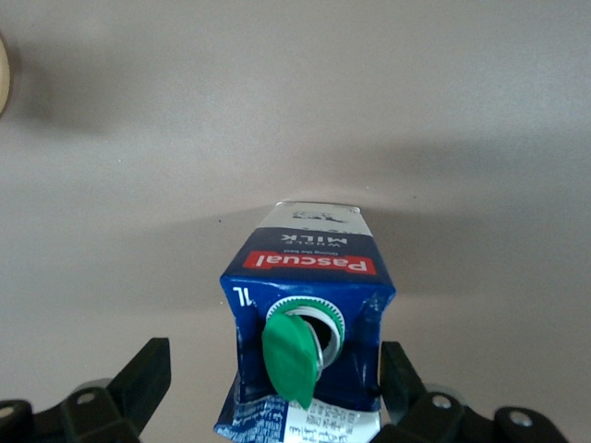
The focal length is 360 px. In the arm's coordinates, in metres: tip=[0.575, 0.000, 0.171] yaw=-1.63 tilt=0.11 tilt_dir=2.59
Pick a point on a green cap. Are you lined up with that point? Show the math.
Green cap: pixel (290, 351)
Spot straight below the gripper: (275, 360)
Error right in the picture ≈ 0.010 m
Error up in the picture ≈ 0.023 m
Picture right, in the arm's axes = (cos(yaw), sin(yaw)) = (cos(-1.63), sin(-1.63)) = (-0.059, -0.998)
Picture up, in the arm's axes = (-sin(yaw), cos(yaw)) = (0.998, -0.059)
Move = error right × picture right + error up × picture up = 0.010 × (-0.059, -0.998) + 0.023 × (0.998, -0.059) = (0.022, -0.011) m
Target = tip + move = (0.575, 0.000) + (0.022, -0.011) = (0.597, -0.011) m
Distance to move = √(0.022² + (-0.011)²) = 0.025 m
Lined up (within 0.02 m)? 0.025 ≥ 0.02, so no
